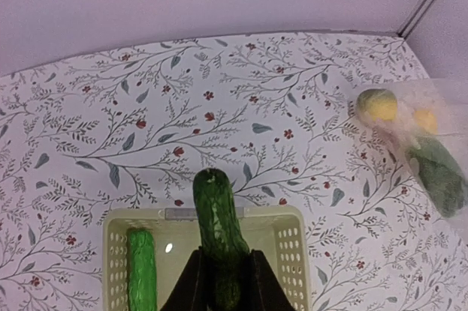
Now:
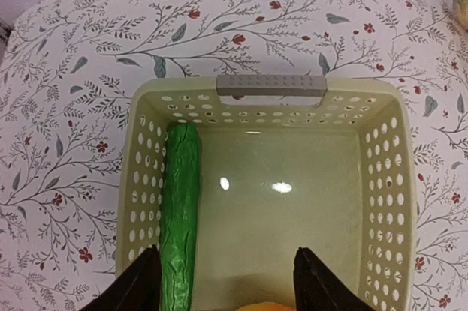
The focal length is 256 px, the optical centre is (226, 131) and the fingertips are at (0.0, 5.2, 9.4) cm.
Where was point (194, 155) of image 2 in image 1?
[151, 255]
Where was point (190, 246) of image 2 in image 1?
out of view
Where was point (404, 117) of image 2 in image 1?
[301, 228]
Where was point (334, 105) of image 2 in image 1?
[251, 221]
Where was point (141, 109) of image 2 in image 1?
[110, 228]
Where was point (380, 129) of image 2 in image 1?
[287, 231]
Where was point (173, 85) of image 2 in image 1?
[133, 213]
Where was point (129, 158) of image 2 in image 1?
[107, 266]
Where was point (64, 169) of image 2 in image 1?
[39, 256]
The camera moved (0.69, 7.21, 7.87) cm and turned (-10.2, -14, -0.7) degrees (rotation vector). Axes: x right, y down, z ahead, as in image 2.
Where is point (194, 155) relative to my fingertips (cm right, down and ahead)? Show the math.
Same point in image 1: (151, 255)
Lens distortion: too large to triangulate
Depth by eye ≈ 22.9 cm
Right of the camera = (x - centre x) * depth / focal length = (194 - 226) * 22.9 / 256 = -2.9 cm
Down from the camera = (y - centre y) * depth / focal length = (155 - 131) * 22.9 / 256 = 2.1 cm
From the fingertips = (right, down, depth) - fingertips = (-2.9, 2.1, 22.9) - (0.0, 5.2, 9.4) = (-2.9, -3.1, 13.5) cm
If I closed now, would that point be between the fingertips? no
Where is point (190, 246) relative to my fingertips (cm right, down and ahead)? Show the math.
Same point in image 1: out of view, so can't triangulate
Depth by eye ≈ 21.0 cm
Right of the camera ≈ -3.2 cm
Down from the camera ≈ 10.2 cm
From the fingertips = (right, down, depth) - fingertips = (-3.2, 10.2, 21.0) - (0.0, 5.2, 9.4) = (-3.2, 5.0, 11.6) cm
If I closed now, would that point be between the fingertips? no
